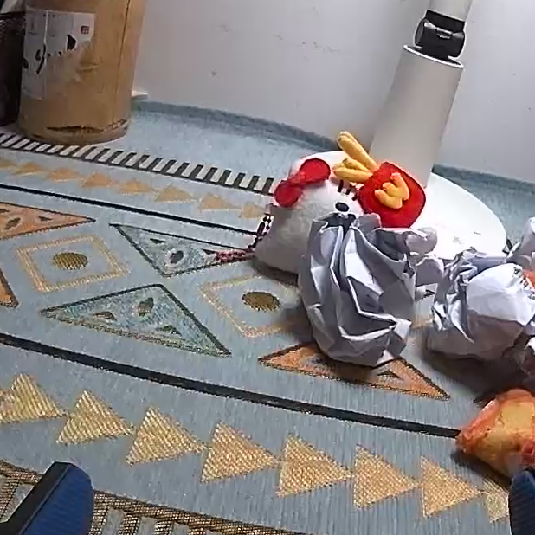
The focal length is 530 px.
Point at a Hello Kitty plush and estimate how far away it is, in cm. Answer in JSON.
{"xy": [309, 195], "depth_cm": 26.3}
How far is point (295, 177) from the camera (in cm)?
26.4
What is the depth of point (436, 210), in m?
0.363
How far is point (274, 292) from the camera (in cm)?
27.1
